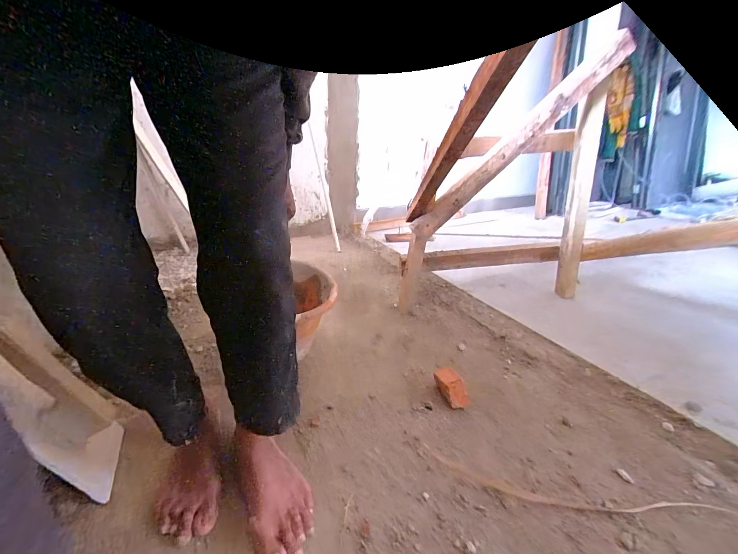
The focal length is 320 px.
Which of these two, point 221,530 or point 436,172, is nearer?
point 221,530

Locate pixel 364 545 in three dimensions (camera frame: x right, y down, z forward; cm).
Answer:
(-0.7, 39.3, 47.0)

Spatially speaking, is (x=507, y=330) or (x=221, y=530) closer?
(x=221, y=530)

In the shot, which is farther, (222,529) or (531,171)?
(531,171)

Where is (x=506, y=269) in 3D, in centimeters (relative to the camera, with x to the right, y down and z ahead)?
(55.8, -3.2, 130.3)

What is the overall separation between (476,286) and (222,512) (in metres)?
1.172

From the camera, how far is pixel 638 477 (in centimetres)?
59.7

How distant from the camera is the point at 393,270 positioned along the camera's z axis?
1.382 metres

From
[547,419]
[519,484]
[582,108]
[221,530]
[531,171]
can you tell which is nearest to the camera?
[221,530]

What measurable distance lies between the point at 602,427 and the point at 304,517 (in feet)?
2.119

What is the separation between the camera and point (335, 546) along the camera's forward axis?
18.54 inches

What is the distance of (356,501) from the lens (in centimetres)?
52.6

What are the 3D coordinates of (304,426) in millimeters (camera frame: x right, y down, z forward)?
(-133, 308, 660)

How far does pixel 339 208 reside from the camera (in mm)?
1620

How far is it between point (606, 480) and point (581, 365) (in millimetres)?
329

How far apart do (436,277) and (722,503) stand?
0.880 m

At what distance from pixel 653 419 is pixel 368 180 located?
217.9cm

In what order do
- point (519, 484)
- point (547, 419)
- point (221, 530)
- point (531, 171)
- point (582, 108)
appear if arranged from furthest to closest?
point (531, 171)
point (582, 108)
point (547, 419)
point (519, 484)
point (221, 530)

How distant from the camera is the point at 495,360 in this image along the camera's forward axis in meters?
0.884

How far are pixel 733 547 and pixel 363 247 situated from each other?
1420mm

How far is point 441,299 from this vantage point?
117.1 cm

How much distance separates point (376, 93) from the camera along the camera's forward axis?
2.379 meters

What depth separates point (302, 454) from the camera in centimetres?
60.8
